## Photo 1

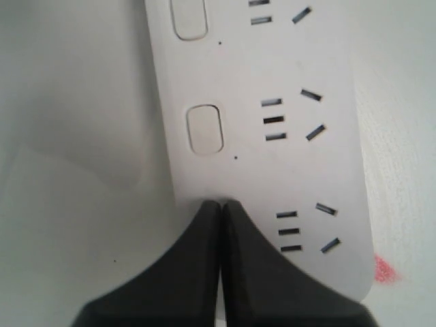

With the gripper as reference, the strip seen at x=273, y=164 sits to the right.
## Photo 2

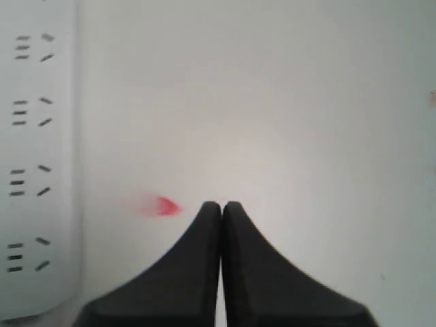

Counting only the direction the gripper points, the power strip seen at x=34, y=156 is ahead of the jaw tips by 9.2 centimetres.
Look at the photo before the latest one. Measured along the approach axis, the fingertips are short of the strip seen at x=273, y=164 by 1.1 centimetres.
